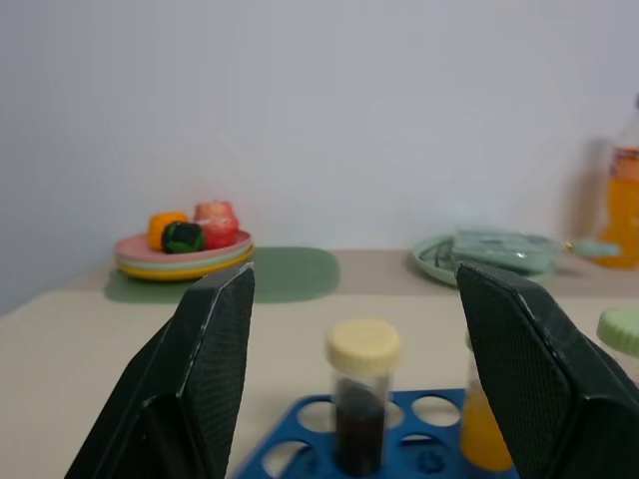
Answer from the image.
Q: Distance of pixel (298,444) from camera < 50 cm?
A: yep
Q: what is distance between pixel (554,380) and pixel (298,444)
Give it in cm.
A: 20.7 cm
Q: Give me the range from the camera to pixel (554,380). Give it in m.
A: 0.061 m
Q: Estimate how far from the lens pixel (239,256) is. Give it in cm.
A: 59.5 cm
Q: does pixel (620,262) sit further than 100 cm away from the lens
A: nope
